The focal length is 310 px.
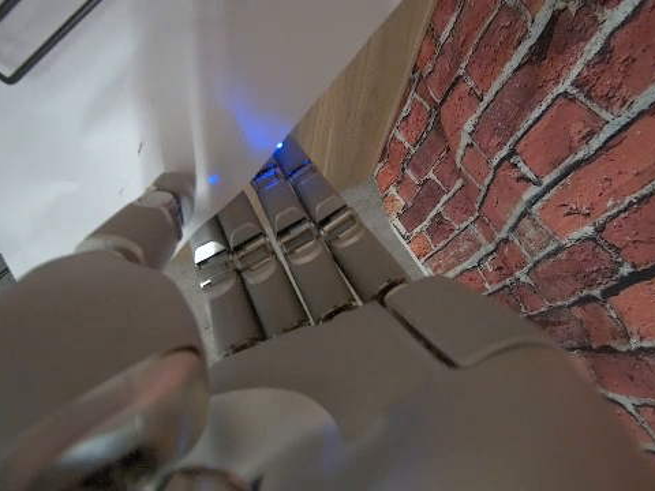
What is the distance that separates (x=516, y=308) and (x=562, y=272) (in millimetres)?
201

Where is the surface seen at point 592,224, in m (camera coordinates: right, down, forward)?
(0.319, -0.023, 0.410)

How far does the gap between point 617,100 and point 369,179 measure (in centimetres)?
59.6

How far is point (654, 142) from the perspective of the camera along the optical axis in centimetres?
34.7

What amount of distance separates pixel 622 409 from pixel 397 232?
52.4 cm

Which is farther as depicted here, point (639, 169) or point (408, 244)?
point (408, 244)

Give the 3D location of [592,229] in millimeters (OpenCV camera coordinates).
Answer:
(320, -17, 411)

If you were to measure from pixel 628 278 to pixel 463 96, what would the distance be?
1.006ft

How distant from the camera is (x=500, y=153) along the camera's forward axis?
47.8cm

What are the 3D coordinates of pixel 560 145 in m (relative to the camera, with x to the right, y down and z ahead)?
(0.282, -0.112, 0.411)

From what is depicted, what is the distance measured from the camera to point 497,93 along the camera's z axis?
45.9 centimetres

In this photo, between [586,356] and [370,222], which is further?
[370,222]

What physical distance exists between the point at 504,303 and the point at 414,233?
0.837ft

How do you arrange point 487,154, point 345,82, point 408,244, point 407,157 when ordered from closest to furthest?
1. point 487,154
2. point 345,82
3. point 407,157
4. point 408,244

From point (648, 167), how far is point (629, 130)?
4.0 centimetres

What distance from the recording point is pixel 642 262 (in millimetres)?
385

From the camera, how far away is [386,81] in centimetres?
60.6

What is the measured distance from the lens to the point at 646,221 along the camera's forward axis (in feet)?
1.223

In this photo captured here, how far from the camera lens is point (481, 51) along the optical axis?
469mm

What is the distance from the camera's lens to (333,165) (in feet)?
2.513

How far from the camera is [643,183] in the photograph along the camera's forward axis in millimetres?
364

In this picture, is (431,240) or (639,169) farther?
(431,240)

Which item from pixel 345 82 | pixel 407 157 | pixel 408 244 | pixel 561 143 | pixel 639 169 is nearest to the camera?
pixel 639 169
